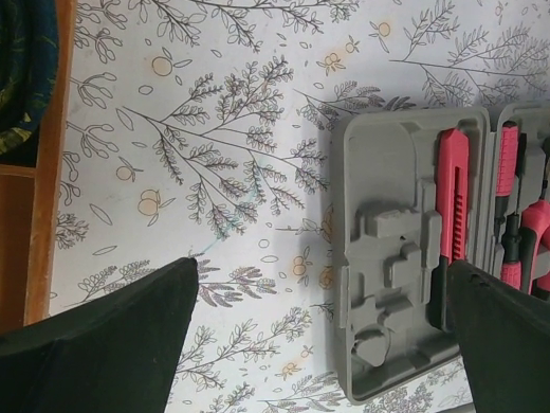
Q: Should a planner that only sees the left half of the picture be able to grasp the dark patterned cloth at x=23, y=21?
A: Yes
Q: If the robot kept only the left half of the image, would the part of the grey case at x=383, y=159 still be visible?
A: No
